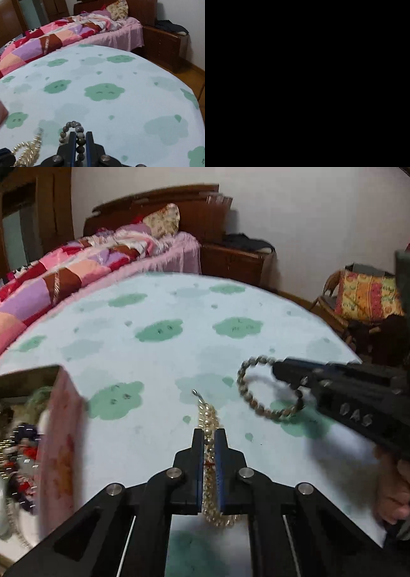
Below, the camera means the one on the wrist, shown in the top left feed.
<question>Give the depth of pixel (49,15) relative to the camera. Roughly is fine.</question>
<answer>2748mm.</answer>
<question>Give the depth of the bed located at (63,31) relative to the camera. Roughly is fine.</question>
<answer>1050mm.</answer>
<question>Estimate how far from the lens pixel (79,100) is. Roughly is fine.</question>
<answer>205mm.</answer>
